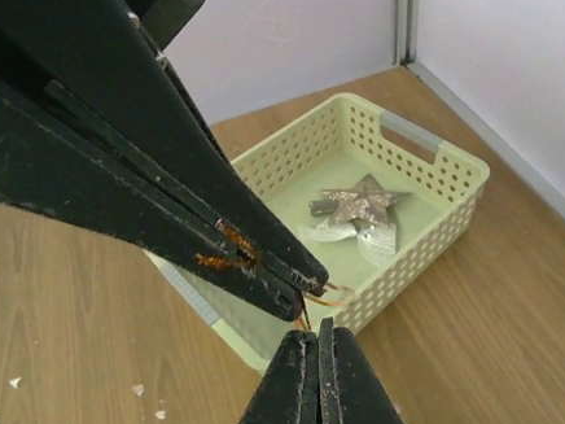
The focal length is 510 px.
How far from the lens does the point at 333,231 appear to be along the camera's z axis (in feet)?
1.784

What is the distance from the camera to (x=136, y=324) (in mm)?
518

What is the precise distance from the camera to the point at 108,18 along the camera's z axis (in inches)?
3.26

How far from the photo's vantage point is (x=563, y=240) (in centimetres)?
51.0

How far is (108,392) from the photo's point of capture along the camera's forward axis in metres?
0.476

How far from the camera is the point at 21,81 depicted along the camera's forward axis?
0.086 meters

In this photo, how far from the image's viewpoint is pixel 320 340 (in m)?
0.085

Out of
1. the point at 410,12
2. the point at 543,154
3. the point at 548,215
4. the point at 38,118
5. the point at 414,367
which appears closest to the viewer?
the point at 38,118

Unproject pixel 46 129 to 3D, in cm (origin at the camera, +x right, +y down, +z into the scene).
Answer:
(-3.8, -1.3, 8.3)

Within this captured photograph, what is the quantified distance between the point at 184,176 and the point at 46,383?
1.565 feet

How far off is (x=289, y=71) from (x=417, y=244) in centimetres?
42.5

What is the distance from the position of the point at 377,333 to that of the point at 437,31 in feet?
1.522

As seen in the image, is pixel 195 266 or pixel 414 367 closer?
pixel 195 266

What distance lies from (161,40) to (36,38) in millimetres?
63

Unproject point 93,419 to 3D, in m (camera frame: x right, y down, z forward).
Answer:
(-0.163, 0.180, 0.460)

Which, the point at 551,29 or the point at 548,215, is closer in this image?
the point at 551,29

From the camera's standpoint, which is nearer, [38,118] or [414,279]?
[38,118]

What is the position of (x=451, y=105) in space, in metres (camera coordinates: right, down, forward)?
(0.240, -0.151, 0.698)

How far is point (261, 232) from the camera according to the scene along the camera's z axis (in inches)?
3.73

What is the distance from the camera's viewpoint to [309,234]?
0.544 metres

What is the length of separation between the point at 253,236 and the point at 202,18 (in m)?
0.647

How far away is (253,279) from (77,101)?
4.3 cm

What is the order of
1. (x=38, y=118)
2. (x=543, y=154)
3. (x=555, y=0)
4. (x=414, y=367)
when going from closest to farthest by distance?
(x=38, y=118) < (x=414, y=367) < (x=555, y=0) < (x=543, y=154)
